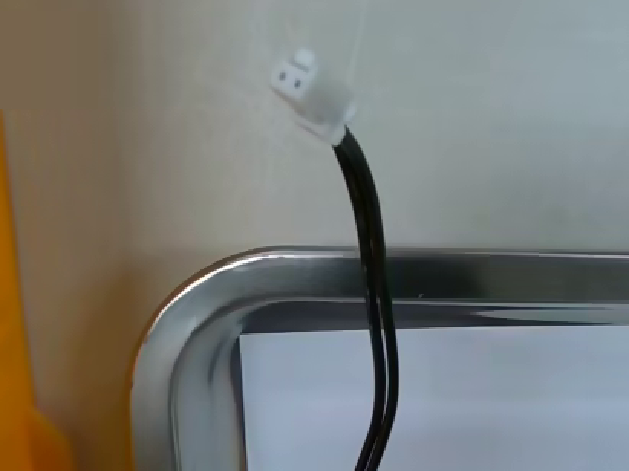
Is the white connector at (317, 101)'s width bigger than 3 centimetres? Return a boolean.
false
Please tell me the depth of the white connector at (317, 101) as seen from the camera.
15.3 centimetres
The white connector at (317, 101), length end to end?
2.3 centimetres
